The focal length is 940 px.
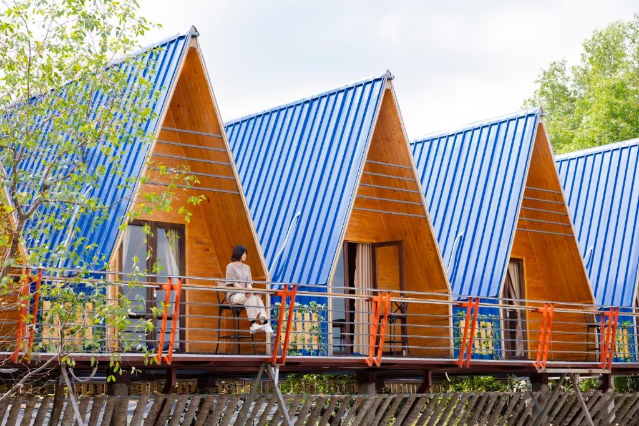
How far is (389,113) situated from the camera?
16.8 meters

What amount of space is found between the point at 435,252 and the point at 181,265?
4.52 meters

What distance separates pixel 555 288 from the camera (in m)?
20.1

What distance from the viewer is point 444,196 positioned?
65.1 feet

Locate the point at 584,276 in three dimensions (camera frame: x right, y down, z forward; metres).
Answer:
(5.51, 1.32, 19.48)

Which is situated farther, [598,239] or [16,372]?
[598,239]

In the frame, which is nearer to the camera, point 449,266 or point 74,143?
point 74,143

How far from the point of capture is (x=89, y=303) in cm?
1073

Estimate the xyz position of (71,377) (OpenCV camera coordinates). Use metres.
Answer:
(-3.88, 2.57, 14.66)

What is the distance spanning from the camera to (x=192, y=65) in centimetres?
1451

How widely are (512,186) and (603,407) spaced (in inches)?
201

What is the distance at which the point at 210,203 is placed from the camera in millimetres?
15367

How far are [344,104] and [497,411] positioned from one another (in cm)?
635

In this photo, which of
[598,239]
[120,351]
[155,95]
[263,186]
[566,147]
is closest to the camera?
[155,95]

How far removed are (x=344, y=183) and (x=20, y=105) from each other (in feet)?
21.8

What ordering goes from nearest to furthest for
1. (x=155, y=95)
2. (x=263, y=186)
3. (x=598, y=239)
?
1. (x=155, y=95)
2. (x=263, y=186)
3. (x=598, y=239)

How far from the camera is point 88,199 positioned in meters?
9.98

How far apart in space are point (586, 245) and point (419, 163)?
4.45 meters

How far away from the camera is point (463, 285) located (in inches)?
711

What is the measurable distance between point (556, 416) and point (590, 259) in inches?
165

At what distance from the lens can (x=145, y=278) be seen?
1338 centimetres

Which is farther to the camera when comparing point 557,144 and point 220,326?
point 557,144

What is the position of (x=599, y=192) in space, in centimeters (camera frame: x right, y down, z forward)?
(671, -49, 2245)
